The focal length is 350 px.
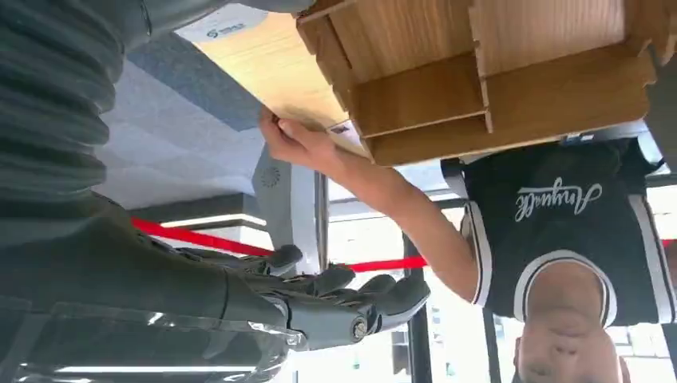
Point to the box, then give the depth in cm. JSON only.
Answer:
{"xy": [495, 87], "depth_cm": 26.9}

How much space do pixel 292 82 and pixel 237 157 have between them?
2.287 meters

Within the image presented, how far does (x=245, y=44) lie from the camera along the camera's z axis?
338 millimetres

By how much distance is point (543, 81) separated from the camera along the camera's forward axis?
0.255 m

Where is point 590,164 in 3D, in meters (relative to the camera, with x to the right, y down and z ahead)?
(0.543, -0.063, 0.739)

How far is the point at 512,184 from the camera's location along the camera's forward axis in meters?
0.782

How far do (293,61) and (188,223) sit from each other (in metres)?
3.495

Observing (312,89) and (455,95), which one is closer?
(455,95)

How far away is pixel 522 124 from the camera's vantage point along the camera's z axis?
0.831 feet

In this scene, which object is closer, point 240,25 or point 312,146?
point 240,25

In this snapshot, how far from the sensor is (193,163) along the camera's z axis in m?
2.650

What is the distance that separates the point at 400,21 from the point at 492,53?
7.4 cm

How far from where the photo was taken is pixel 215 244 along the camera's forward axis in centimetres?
106.6

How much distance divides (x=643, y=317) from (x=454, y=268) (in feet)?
1.152

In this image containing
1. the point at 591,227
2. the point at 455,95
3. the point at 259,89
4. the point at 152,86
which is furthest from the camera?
the point at 152,86

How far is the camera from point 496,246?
29.23 inches

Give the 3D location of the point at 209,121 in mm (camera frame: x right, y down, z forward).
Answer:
(-770, -431, 2051)

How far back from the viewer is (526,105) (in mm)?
255
